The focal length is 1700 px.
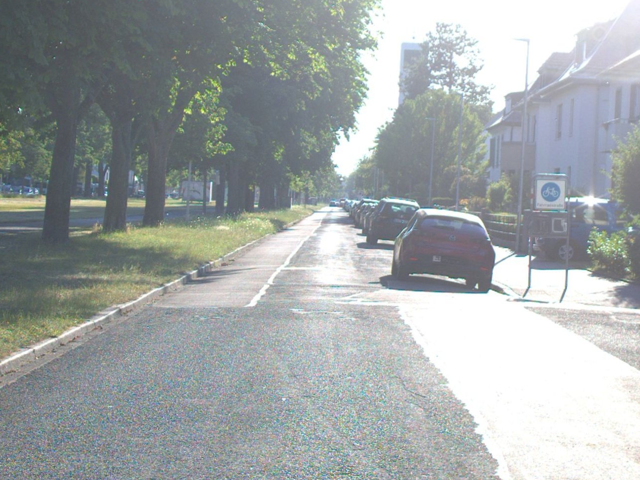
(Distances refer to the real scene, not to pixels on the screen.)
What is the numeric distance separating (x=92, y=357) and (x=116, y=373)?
1699 mm

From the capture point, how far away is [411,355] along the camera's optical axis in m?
17.0

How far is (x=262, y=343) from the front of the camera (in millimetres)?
18129

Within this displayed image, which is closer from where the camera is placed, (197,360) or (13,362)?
(13,362)

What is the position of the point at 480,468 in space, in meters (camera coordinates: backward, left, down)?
(-10.15, -0.95, 1.35)

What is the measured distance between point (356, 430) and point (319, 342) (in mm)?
6522

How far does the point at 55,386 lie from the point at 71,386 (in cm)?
17

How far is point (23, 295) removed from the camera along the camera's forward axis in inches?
882

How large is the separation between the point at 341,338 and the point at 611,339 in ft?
12.7

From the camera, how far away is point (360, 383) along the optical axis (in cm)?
1428

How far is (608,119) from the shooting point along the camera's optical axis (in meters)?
76.8

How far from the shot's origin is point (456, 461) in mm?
10505

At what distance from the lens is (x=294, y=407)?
41.8ft

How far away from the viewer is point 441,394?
13618mm

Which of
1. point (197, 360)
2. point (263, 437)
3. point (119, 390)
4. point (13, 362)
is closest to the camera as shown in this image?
point (263, 437)

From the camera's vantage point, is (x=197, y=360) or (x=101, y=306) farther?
(x=101, y=306)

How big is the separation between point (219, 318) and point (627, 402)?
8.96 metres

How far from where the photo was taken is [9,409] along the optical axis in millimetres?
12434

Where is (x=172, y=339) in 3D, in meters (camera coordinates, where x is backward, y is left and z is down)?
(-18.89, 1.64, 1.10)

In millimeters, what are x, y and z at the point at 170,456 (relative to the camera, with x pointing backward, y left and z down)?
(-10316, 908, 1308)

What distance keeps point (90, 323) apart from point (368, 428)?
8.36 meters

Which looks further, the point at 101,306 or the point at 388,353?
the point at 101,306

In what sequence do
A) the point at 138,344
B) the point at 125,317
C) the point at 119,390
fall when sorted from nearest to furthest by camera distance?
1. the point at 119,390
2. the point at 138,344
3. the point at 125,317
